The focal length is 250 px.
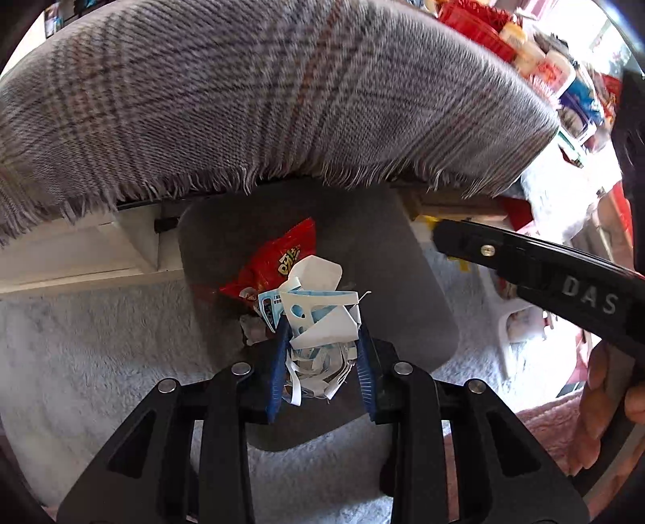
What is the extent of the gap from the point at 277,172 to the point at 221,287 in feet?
0.503

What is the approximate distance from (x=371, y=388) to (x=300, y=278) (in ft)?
0.216

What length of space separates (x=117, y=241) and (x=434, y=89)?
1.091 ft

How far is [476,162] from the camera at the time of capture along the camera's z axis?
19.3 cm

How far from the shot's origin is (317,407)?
14.4 cm

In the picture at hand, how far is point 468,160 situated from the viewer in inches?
7.49

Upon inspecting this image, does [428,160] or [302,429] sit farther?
[428,160]

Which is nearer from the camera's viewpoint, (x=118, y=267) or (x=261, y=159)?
(x=261, y=159)

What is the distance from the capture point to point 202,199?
17.3 cm

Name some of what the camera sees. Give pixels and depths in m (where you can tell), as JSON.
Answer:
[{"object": "dark grey bin", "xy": [403, 282], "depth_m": 0.201}, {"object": "pale fluffy rug", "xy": [100, 342]}, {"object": "grey plaid fringed cloth", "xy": [281, 93], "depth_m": 0.106}, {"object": "red snack bag", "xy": [275, 262], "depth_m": 0.268}, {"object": "crumpled white-and-blue paper wrapper", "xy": [317, 313], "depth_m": 0.118}]

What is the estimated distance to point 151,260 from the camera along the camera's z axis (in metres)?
0.292

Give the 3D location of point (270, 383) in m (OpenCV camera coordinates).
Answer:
(-0.017, 0.041, 0.073)

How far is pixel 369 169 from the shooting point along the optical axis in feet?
0.610

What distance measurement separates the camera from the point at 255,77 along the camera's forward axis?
9.3 cm

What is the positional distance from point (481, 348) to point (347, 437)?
35.9cm

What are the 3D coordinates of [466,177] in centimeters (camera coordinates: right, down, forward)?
(14.9, -8.5, 21.8)

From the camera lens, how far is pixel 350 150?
0.160 m

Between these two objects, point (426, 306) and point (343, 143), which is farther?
point (426, 306)
